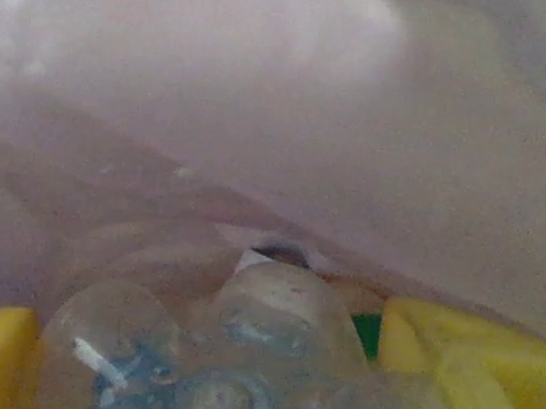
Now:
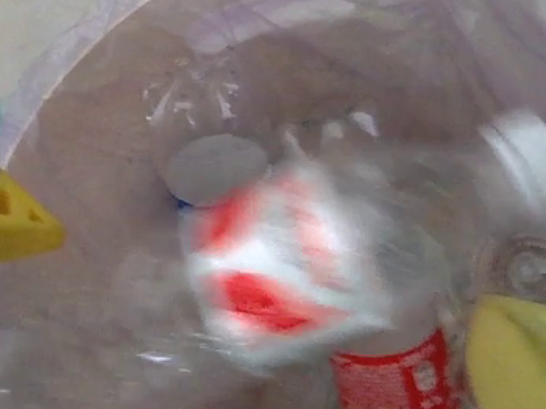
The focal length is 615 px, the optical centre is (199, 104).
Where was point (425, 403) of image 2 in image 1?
out of view
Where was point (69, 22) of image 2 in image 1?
out of view
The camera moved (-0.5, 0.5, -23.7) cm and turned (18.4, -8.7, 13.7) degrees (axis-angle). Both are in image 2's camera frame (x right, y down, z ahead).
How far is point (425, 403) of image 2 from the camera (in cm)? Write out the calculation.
Match in image 1: out of view, so can't triangulate
Depth ≈ 29.3 cm
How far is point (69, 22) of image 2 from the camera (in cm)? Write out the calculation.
Match in image 1: out of view, so can't triangulate
Depth ≈ 84.3 cm
